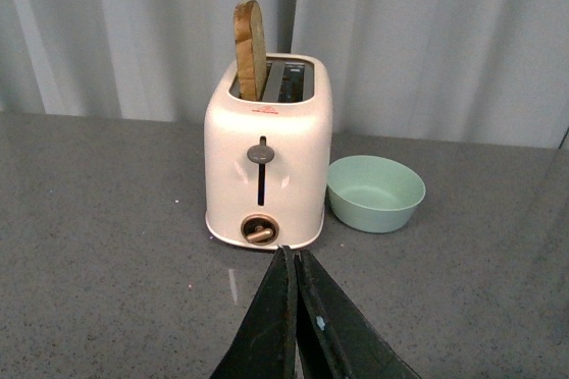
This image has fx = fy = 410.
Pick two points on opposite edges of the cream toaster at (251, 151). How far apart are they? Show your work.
Real span ~ 12.1 cm
Edge pixels: (205, 151), (329, 151)
Span in the image = 329 - 205 = 124 px
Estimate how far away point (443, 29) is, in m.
0.605
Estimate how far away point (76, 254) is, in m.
0.447
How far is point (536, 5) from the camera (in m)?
0.578
